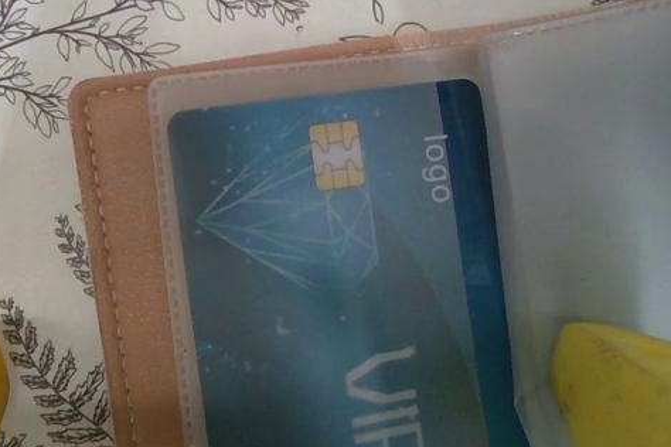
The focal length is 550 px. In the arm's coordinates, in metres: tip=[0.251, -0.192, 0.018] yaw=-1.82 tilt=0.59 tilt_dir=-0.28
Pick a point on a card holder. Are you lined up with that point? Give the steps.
Card holder: pixel (111, 283)
Where the gripper would land: (278, 354)
Offset right in the image: about -0.030 m
Offset up in the image: about 0.012 m
Image right, in the arm's axes = (cos(yaw), sin(yaw)) = (cos(-1.82), sin(-1.82)) = (-0.247, -0.969)
Image up, in the arm's axes = (-sin(yaw), cos(yaw)) = (0.969, -0.247)
Move = offset right * image right + offset up * image up = -0.030 * (-0.247, -0.969) + 0.012 * (0.969, -0.247) = (0.019, 0.026) m
Target = tip + move = (0.251, -0.192) + (0.019, 0.026) = (0.270, -0.166) m
Length of the move = sqrt(0.019^2 + 0.026^2) = 0.032 m
Lined up (within 0.02 m)? 0.032 >= 0.02, so no
